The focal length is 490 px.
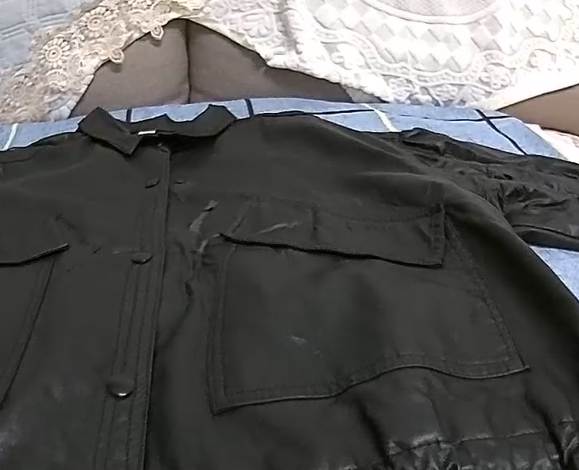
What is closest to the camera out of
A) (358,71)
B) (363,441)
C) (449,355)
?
(363,441)

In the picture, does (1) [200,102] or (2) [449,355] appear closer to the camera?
(2) [449,355]

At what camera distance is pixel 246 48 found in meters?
0.662

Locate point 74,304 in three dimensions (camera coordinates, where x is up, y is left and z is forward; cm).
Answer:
(-3.9, 13.3, 28.2)

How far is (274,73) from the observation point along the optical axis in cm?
66.9

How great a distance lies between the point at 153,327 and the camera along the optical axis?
28.2cm

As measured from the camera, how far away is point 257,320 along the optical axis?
274mm

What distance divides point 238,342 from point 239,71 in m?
0.511

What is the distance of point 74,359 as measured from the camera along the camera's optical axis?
0.792 ft

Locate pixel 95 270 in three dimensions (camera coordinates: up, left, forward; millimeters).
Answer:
(-20, 133, 319)

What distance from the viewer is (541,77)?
68.4cm

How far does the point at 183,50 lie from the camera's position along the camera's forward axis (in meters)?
0.679

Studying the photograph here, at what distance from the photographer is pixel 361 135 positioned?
48.9cm

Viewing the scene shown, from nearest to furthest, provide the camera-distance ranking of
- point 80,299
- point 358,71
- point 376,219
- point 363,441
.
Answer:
point 363,441 → point 80,299 → point 376,219 → point 358,71

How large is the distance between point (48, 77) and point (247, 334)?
21.20 inches

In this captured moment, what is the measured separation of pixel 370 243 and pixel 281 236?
0.064 m

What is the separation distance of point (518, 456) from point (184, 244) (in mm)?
269

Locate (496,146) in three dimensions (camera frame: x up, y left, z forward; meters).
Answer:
(0.120, -0.254, 0.569)

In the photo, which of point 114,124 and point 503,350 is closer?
point 503,350

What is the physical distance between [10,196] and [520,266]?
16.38 inches

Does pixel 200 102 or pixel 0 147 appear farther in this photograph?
pixel 200 102

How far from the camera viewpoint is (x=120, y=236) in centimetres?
36.4

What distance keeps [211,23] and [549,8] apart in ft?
1.736
